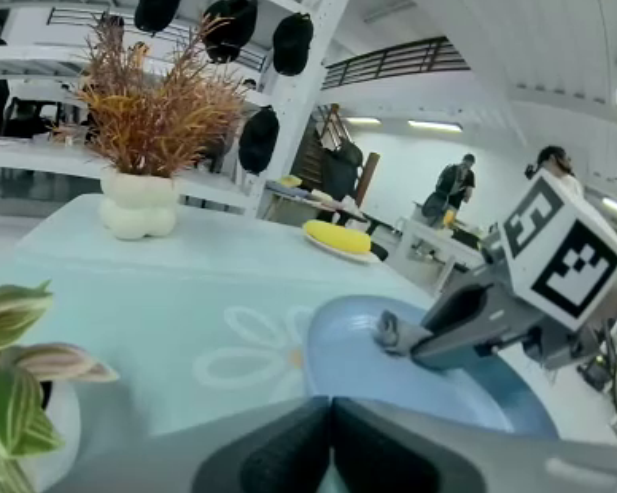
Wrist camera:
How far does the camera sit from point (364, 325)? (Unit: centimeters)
24.8
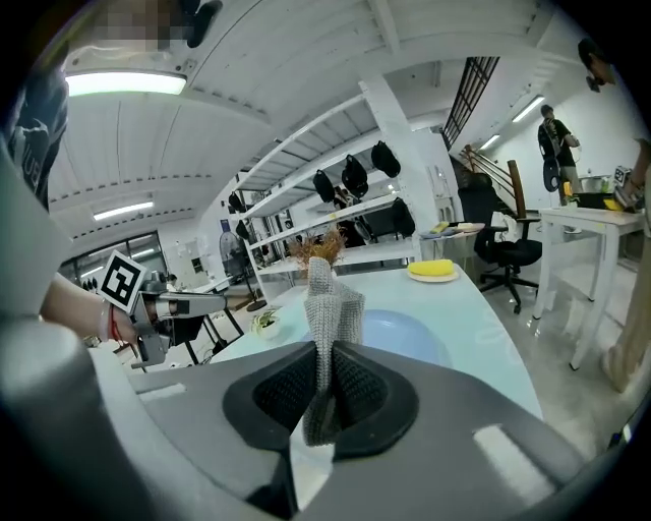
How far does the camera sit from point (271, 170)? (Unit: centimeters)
171.1
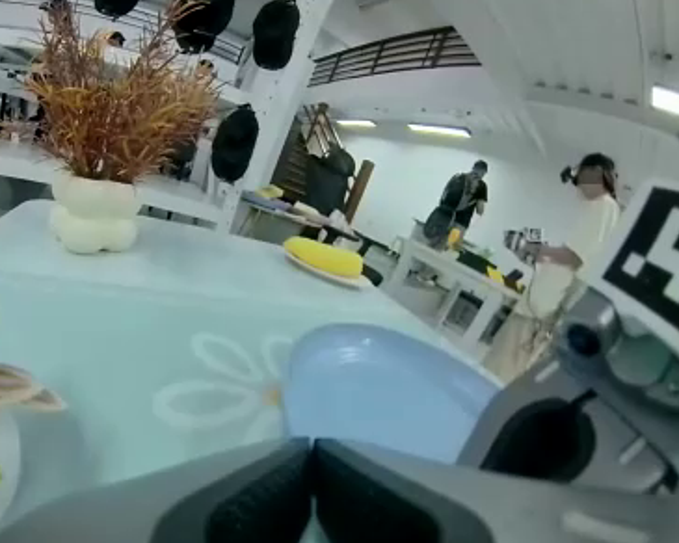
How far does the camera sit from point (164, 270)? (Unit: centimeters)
28.3
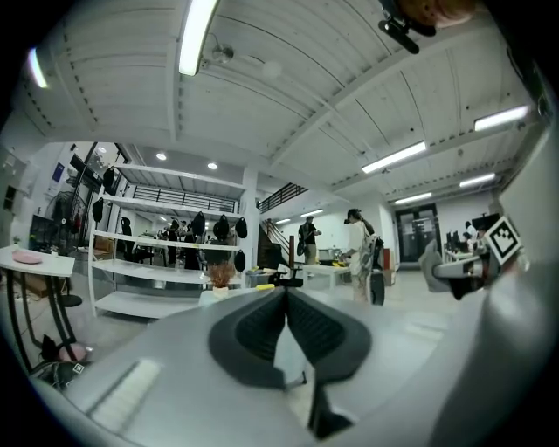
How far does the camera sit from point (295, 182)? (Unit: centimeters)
314.9
